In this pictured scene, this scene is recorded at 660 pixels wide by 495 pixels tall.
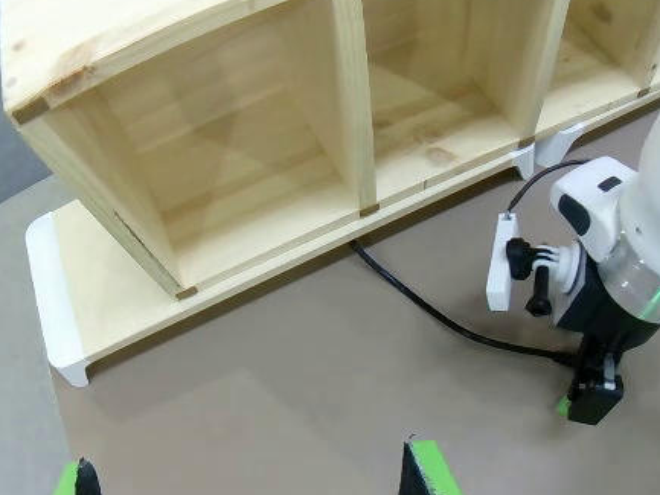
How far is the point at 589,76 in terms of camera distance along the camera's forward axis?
1.885ft

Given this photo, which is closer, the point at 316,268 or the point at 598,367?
the point at 598,367

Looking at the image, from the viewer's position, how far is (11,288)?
1.264 metres

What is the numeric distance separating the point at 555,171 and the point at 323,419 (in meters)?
0.379

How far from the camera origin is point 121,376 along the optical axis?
0.546 metres

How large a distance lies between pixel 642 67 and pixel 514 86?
0.638 ft

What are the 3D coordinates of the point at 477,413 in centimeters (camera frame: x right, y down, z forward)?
(14.1, 15.3, 49.2)

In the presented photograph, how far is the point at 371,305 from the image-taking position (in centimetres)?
55.2

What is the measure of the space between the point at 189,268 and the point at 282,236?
3.70 inches

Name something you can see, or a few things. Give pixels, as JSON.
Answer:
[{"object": "cable", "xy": [432, 311]}]

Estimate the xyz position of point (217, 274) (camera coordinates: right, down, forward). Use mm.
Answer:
(-106, 25, 511)

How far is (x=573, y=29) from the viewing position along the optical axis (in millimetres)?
616

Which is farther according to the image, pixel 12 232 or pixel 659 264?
pixel 12 232

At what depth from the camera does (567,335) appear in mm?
516

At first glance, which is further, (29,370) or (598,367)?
(29,370)

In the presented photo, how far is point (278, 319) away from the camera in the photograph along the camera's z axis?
55.6 centimetres

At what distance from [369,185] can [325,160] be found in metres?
0.079

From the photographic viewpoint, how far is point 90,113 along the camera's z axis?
41.6cm
